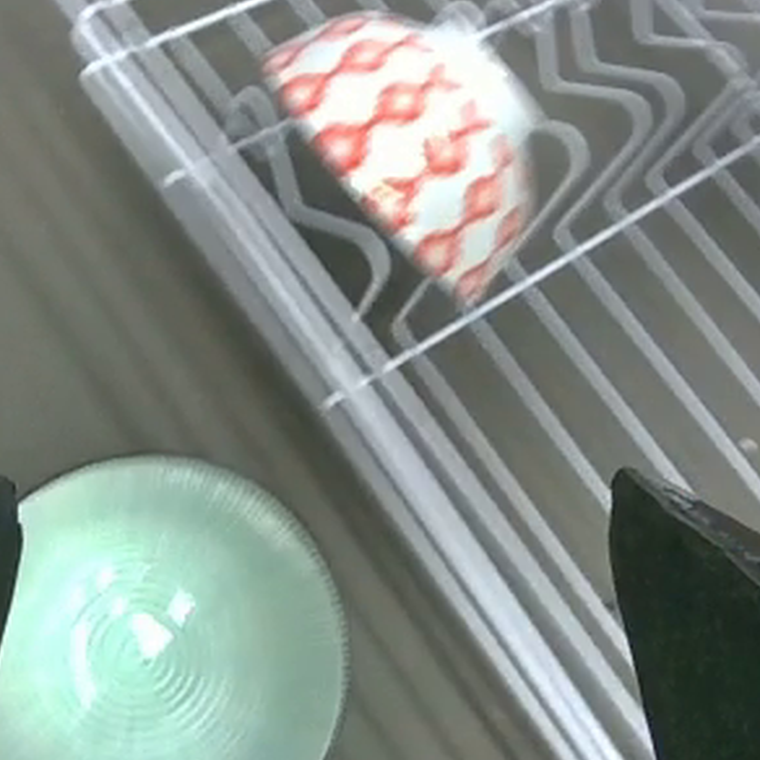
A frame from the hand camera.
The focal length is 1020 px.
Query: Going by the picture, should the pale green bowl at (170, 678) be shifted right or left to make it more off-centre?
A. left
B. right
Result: A
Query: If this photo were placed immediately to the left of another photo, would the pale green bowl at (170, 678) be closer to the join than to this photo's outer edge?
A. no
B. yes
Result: A
